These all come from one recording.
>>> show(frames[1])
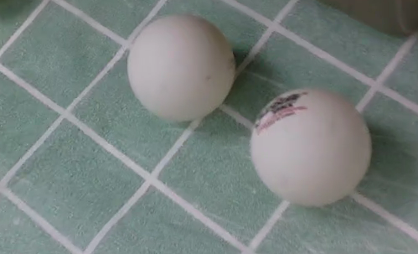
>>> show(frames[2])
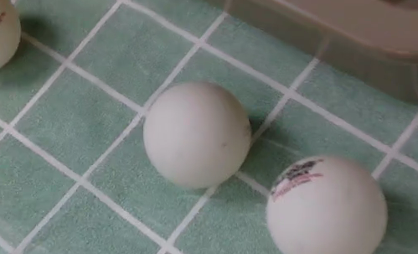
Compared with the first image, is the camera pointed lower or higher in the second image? Higher.
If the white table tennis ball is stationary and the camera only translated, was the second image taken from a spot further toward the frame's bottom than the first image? No.
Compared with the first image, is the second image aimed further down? No.
